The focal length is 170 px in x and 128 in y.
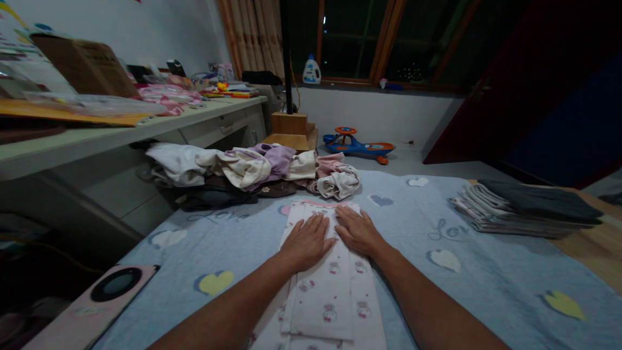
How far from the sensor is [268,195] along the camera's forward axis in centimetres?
50.9

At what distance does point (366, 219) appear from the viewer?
1.339 ft

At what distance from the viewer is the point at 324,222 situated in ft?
1.323

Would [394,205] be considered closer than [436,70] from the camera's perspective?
Yes

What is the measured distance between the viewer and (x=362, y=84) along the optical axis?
5.922 feet

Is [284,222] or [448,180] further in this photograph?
[448,180]

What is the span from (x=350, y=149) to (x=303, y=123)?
3.681ft

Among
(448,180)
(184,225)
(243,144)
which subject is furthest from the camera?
(243,144)

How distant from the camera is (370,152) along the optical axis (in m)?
1.911

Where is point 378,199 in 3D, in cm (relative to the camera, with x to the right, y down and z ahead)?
(22.1, 10.7, 53.0)

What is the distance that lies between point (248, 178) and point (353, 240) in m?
0.311

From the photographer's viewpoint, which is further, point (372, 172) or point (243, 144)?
point (243, 144)

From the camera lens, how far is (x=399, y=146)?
220.9 centimetres

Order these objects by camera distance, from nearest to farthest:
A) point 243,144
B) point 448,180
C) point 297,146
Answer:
point 448,180 → point 297,146 → point 243,144

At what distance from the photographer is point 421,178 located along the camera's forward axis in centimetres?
62.3

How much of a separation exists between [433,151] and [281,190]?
200.6 cm

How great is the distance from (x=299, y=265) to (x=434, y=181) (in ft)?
1.946

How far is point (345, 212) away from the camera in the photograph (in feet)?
1.386

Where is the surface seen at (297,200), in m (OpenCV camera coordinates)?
(-0.039, 0.103, 0.506)

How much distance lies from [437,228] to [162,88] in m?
1.113

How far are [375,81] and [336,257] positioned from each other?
219.3 centimetres

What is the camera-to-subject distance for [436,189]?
1.819 feet

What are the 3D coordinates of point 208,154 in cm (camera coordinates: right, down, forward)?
(-25.9, -6.8, 44.2)
